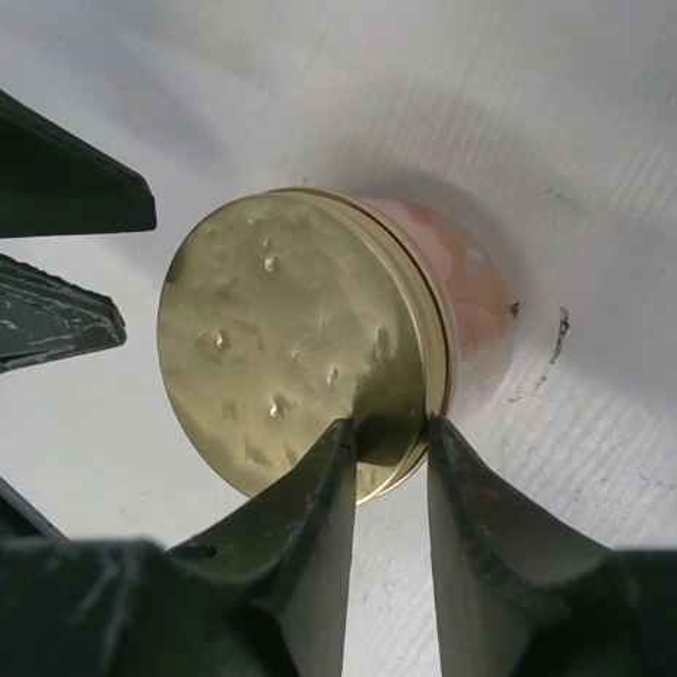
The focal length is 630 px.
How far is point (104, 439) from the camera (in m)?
0.301
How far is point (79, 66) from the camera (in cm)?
25.5
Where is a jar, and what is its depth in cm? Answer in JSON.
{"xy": [334, 314], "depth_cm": 14.3}
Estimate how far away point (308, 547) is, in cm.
7.5
